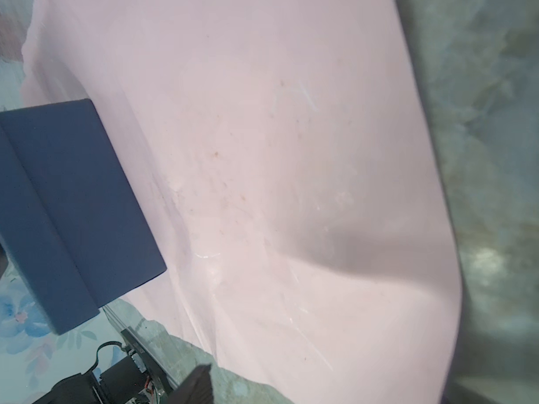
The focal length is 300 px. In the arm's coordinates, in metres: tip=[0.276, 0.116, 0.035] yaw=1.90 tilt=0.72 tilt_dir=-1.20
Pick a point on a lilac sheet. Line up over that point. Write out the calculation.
Lilac sheet: at (236, 58)
Where the gripper would land: (346, 333)
Gap right in the image ≈ -0.035 m
Gap up in the image ≈ 0.086 m
Image right, in the arm's axes = (cos(yaw), sin(yaw)) = (cos(1.90), sin(1.90)) = (-0.323, 0.946)
Image up, in the arm's axes = (-sin(yaw), cos(yaw)) = (-0.946, -0.323)
Move = gap right × image right + gap up × image up = -0.035 × (-0.323, 0.946) + 0.086 × (-0.946, -0.323) = (-0.070, -0.061) m
New position = tip + move = (0.276, 0.116) + (-0.070, -0.061) = (0.206, 0.055) m
Length of the move = √((-0.070)² + (-0.061)²) = 0.093 m
Lined up already (within 0.02 m)? 0.093 ≥ 0.02, so no
